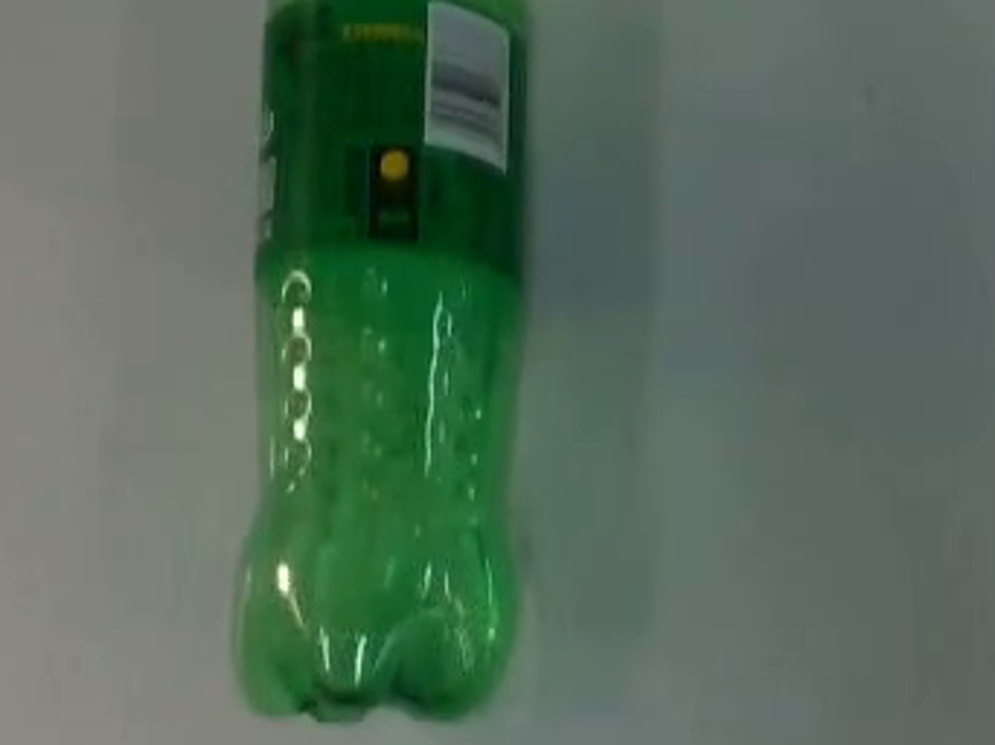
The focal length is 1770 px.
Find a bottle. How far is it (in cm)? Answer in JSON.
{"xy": [379, 586], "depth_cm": 38.0}
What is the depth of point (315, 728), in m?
0.423
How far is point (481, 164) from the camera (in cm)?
40.2
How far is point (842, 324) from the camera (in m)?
0.446
